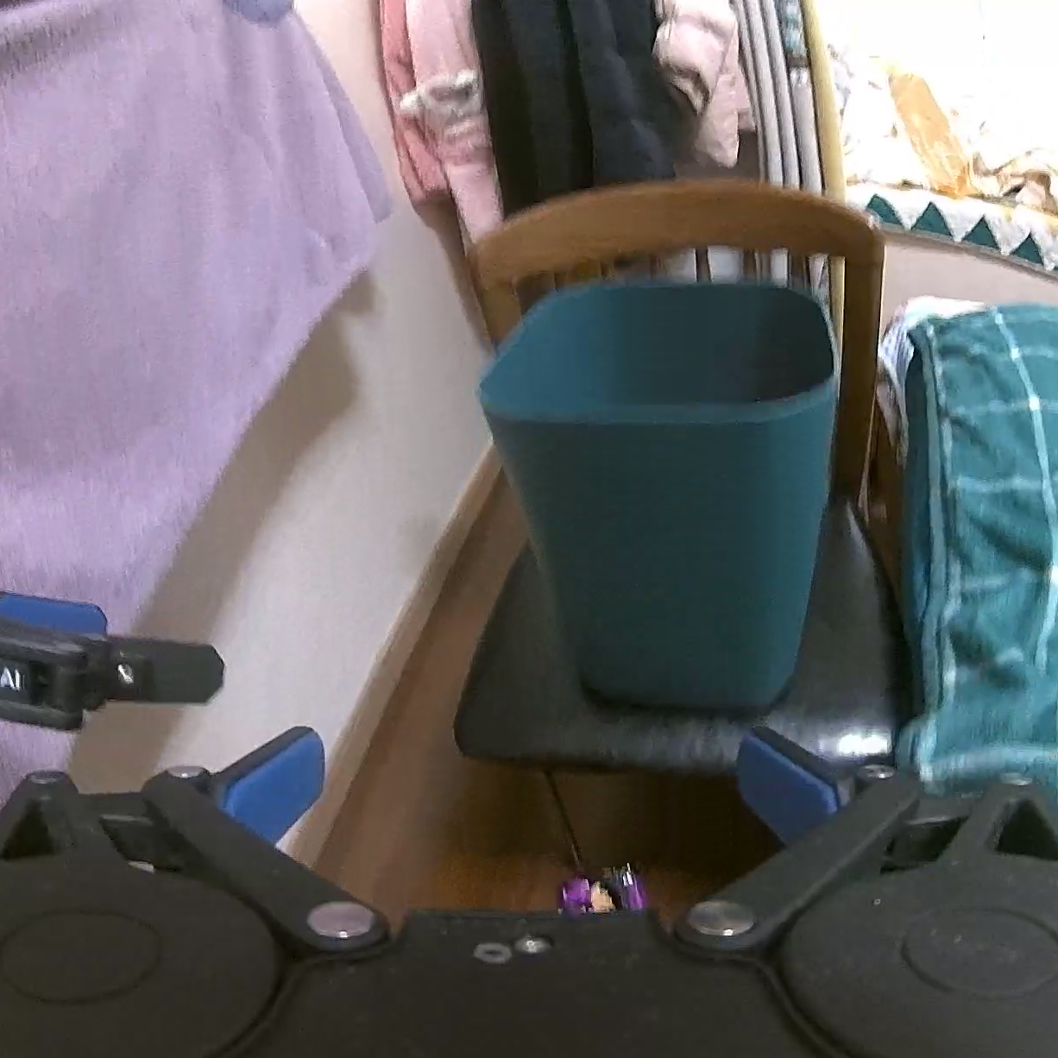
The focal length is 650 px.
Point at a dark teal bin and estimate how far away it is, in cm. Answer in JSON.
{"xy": [660, 423], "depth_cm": 30.7}
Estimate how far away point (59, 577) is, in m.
0.392
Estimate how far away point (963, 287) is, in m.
1.193
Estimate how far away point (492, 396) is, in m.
0.387
